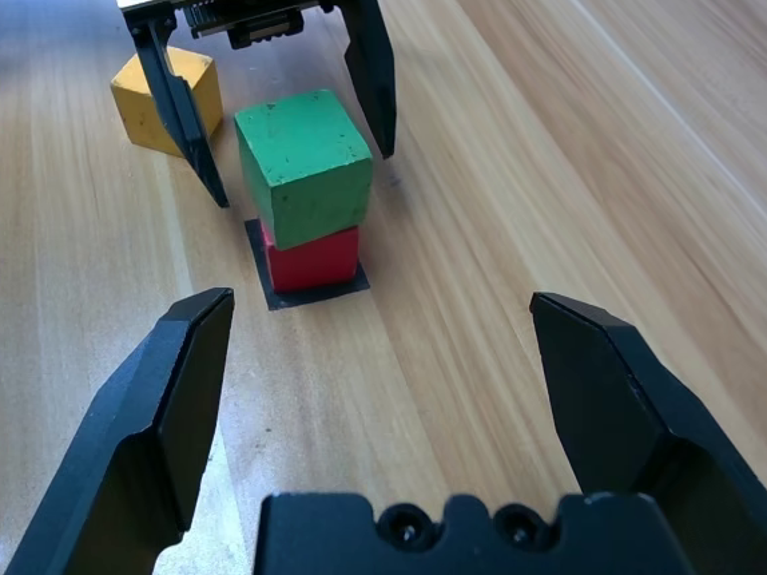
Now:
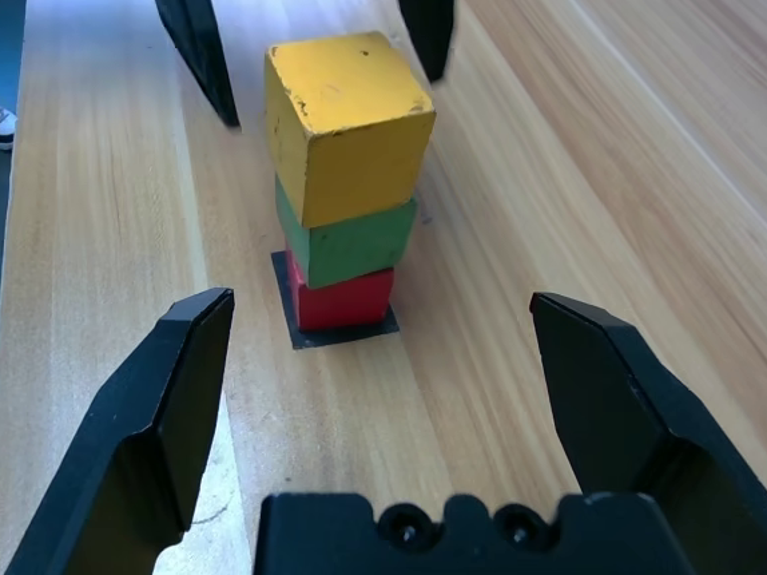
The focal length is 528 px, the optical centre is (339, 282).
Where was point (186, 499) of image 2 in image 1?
on the gripper
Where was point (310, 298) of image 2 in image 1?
[281, 259]
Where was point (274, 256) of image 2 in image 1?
[247, 224]
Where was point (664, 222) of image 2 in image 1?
[626, 171]
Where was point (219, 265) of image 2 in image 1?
[196, 235]
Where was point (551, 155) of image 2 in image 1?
[515, 112]
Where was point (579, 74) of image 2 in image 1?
[543, 30]
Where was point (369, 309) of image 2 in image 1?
[339, 268]
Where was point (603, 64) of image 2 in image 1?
[567, 19]
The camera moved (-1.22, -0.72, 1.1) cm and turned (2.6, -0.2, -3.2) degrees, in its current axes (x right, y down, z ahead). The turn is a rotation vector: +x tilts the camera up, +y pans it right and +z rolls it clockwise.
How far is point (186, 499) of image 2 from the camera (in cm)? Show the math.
Same point in image 1: it moves with the camera, so can't triangulate
Depth ≈ 9.2 cm
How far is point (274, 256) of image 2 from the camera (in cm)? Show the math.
Same point in image 1: (247, 224)
Lens distortion: small
Without the rotation = (247, 224) rotated by (-2.6, 0.2, 3.2) degrees = (252, 243)
Parallax in x = 252 - 274 = -22 px
Pixels from centre = 252 - 339 = -87 px
Depth = (focal length * move right - pixels from centre * move ahead) / parallax = (528 * (-1.22) - (-87) * 1.1) / (-22) = (-644.16 - (-95.7)) / (-22) = -548.46 / (-22) = 24.9 cm
